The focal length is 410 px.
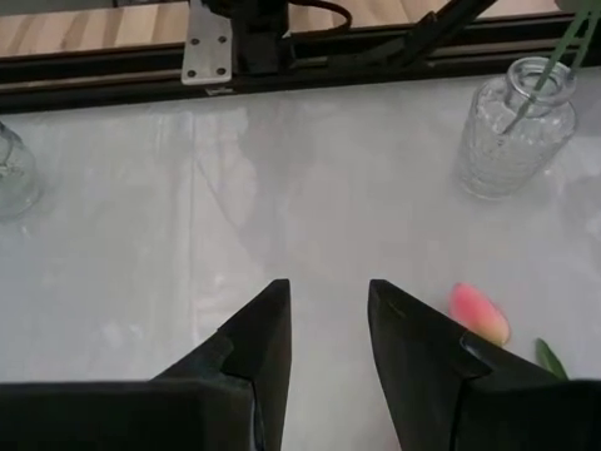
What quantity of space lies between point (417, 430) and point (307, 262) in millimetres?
243

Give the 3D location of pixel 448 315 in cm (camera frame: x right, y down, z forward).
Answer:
(10.6, 6.4, 29.1)

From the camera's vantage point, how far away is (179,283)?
1.014 feet

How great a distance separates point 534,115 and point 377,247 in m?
0.143

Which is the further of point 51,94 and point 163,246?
point 51,94

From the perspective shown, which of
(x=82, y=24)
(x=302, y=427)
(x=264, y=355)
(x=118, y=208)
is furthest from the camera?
(x=82, y=24)

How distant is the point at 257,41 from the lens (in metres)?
0.381

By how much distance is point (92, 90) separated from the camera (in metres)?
0.410

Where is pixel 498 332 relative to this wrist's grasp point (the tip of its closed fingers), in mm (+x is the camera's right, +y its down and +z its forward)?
(117, 48, 147)

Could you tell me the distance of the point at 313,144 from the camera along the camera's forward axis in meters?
0.381

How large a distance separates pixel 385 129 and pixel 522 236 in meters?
0.153

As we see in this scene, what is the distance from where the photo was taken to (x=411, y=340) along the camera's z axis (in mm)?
75

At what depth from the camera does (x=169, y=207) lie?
1.139 ft

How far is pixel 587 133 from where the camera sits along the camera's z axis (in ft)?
1.249

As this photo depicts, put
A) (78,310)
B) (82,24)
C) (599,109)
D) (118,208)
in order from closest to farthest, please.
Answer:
(78,310) → (118,208) → (599,109) → (82,24)

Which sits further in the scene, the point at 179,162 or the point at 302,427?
the point at 179,162

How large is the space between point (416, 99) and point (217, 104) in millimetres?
201

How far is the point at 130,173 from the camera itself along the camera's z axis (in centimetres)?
36.8

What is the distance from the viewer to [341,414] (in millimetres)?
259

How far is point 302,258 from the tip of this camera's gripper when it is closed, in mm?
209

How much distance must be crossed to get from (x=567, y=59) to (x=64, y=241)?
20.38 inches

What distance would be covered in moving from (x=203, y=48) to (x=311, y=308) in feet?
0.992

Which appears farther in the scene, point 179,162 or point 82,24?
point 82,24

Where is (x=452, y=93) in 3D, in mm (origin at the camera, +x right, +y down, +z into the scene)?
(154, -134, 413)

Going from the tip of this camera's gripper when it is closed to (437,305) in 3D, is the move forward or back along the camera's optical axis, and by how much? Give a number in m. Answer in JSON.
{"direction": "forward", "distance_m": 0.186}

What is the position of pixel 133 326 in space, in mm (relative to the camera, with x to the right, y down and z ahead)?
(-122, 74, 292)

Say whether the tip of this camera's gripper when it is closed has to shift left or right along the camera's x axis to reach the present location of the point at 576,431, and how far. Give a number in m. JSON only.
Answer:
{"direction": "right", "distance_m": 0.019}
